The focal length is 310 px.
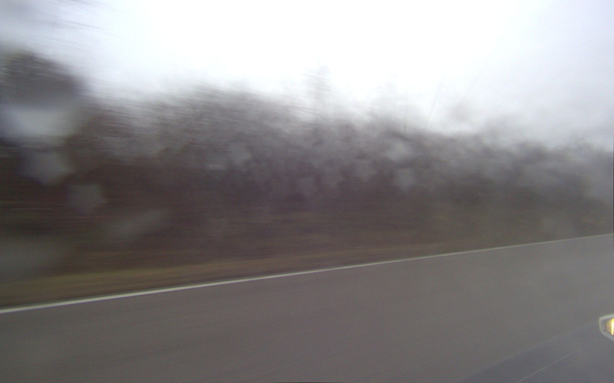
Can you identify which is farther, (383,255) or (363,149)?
(363,149)

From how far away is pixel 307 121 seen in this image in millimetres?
12881

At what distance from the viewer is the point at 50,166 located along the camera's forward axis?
8257 millimetres

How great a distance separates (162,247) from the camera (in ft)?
25.6

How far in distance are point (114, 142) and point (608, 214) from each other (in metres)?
30.7

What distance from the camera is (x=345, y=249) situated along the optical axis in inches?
360

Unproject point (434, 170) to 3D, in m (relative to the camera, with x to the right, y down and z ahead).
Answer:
(6.03, -1.06, 15.16)

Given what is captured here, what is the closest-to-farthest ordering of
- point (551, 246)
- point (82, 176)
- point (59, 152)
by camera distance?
1. point (59, 152)
2. point (82, 176)
3. point (551, 246)

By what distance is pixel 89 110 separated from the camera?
8.66m

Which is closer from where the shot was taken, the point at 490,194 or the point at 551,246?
the point at 551,246

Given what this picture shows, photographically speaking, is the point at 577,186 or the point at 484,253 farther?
the point at 577,186

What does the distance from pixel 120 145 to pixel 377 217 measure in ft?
28.6

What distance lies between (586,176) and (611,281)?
24.4 metres

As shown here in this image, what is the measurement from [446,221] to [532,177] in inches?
385

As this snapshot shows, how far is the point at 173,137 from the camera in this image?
30.5 feet

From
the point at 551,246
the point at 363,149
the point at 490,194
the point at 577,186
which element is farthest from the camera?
the point at 577,186

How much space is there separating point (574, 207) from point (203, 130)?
78.6ft

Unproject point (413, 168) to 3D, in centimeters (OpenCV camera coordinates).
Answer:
(489, -115, 1470)

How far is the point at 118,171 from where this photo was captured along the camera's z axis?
864 cm

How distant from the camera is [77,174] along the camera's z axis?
27.2 ft

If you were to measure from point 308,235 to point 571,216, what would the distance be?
19.0 m

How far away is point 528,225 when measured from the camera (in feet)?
52.1

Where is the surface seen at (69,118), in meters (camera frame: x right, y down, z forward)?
(-6.70, -2.03, 8.81)
